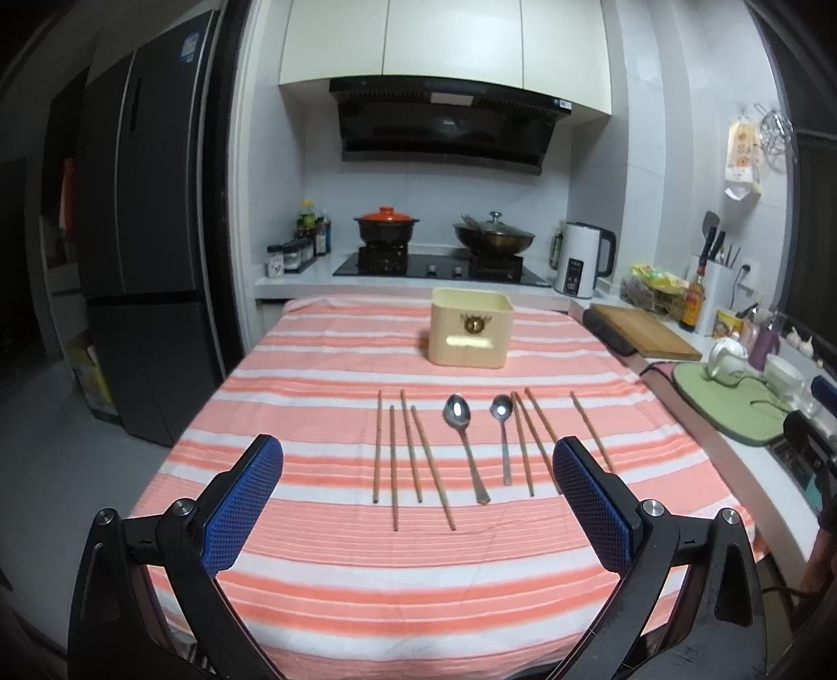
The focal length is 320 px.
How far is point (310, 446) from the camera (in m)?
0.42
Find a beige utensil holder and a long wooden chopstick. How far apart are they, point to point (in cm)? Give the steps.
Beige utensil holder: at (469, 322), depth ≈ 60.5 cm
Long wooden chopstick: at (440, 487), depth ≈ 37.0 cm
Gap across the image ≈ 23.0 cm
Depth gap = 60.5 - 37.0 = 23.5 cm
Total distance = √(gap across the image² + depth gap²) = √(23.0² + 23.5²) = 32.9 cm
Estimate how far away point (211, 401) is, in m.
0.49
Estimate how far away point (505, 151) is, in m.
1.18
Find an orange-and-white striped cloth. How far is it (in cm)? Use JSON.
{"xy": [338, 596], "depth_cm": 23.2}
